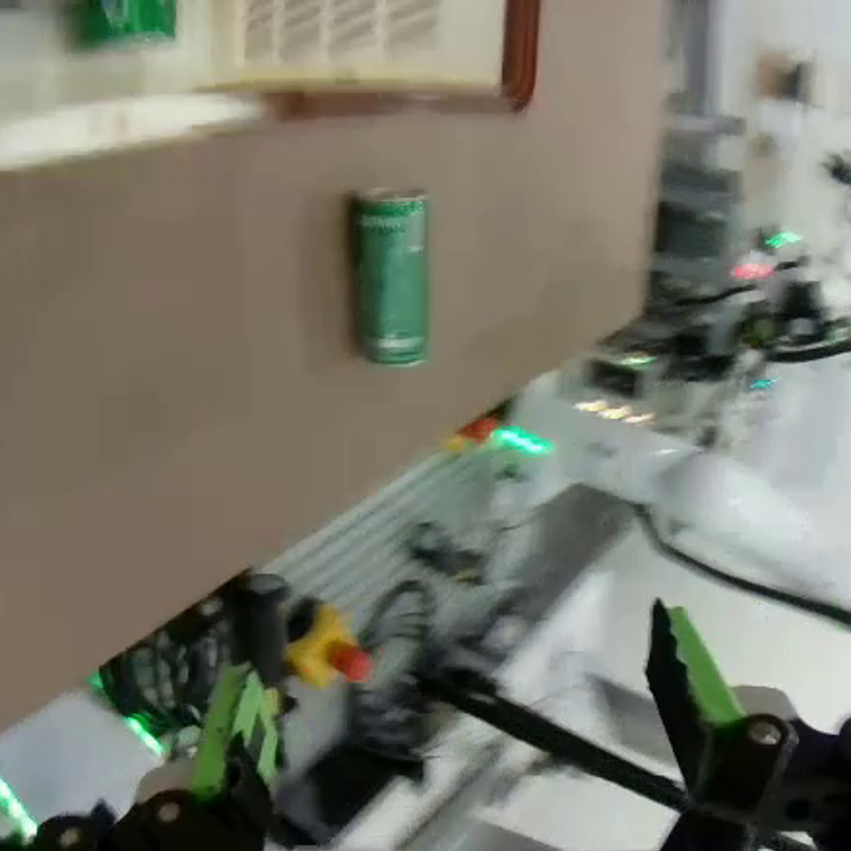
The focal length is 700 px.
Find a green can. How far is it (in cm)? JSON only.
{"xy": [390, 218], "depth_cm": 47.4}
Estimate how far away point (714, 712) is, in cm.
10.2
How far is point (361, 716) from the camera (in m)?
1.010
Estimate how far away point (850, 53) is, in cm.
287.3
